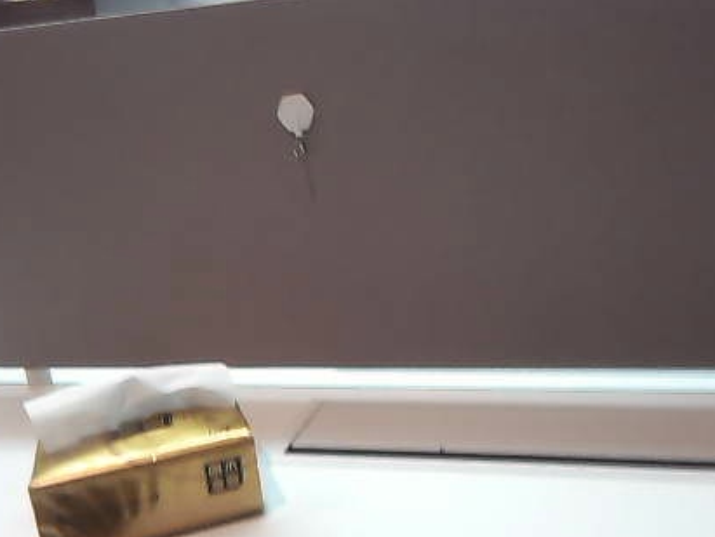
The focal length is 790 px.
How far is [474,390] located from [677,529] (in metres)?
0.254

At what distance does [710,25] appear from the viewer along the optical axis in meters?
0.560

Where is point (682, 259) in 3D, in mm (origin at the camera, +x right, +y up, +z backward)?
(251, 7, -608)

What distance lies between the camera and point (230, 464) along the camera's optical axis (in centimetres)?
50.3

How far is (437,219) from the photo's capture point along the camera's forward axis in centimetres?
65.0

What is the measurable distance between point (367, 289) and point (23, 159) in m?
0.339

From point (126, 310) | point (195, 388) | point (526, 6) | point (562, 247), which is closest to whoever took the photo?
point (195, 388)

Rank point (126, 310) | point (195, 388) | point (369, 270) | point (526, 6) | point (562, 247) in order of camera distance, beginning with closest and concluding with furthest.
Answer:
1. point (195, 388)
2. point (526, 6)
3. point (562, 247)
4. point (369, 270)
5. point (126, 310)

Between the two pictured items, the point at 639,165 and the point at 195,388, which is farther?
the point at 639,165

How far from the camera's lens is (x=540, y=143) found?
2.008 ft

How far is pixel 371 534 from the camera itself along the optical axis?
1.584ft

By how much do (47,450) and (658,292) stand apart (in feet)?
1.504

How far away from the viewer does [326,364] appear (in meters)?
0.715

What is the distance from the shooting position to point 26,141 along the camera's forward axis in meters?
0.731

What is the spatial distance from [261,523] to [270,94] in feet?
1.126

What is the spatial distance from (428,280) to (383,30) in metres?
0.204

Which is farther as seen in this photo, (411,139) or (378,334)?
(378,334)

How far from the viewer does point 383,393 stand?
2.307ft

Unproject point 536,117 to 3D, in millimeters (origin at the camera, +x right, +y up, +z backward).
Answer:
(137, 116, -607)

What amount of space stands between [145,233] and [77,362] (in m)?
0.161

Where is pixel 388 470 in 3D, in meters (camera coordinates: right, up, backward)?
(0.023, -0.145, -0.563)

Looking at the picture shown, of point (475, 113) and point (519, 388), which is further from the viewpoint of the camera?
point (519, 388)

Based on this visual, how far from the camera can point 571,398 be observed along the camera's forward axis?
0.650 metres
